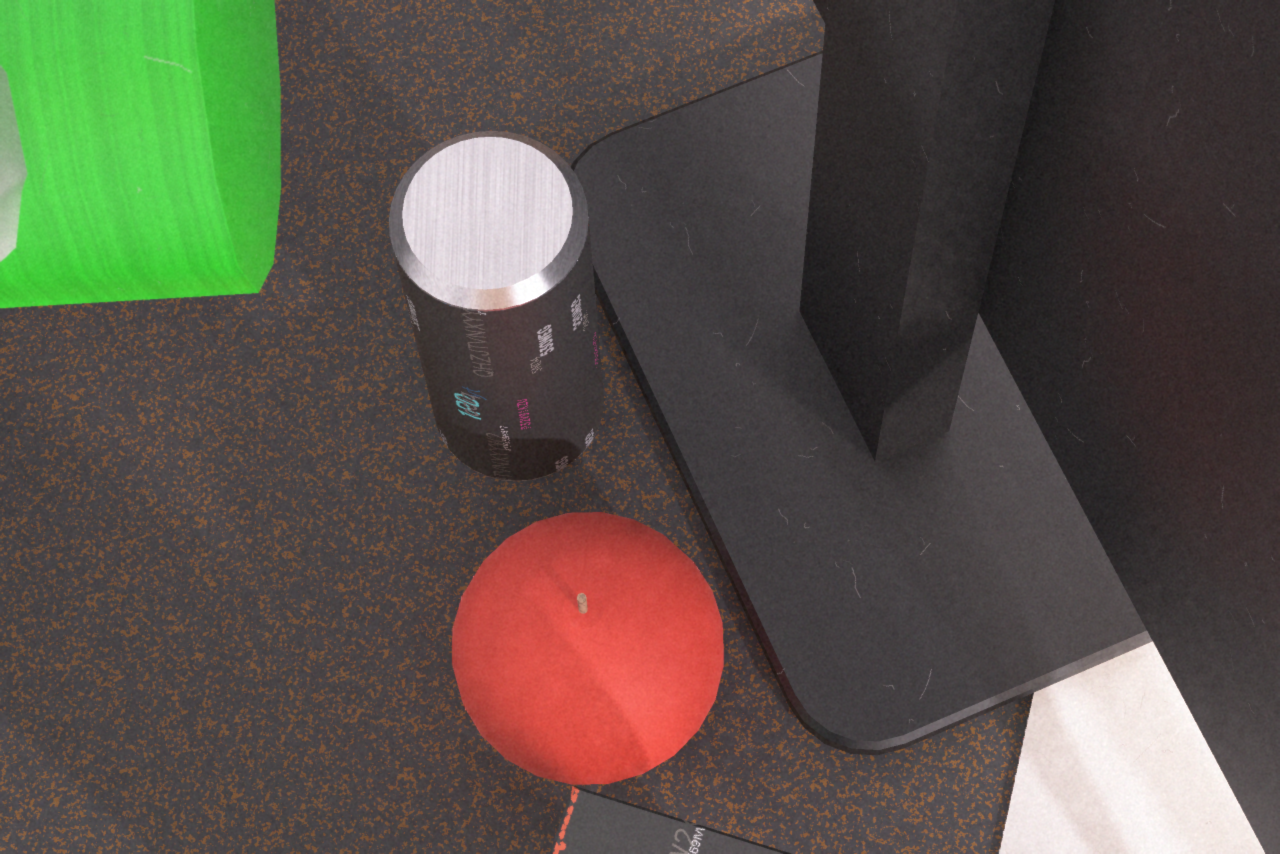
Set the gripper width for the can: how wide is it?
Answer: 5.2 centimeters wide.
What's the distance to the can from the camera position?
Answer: That's 67.1 centimeters.
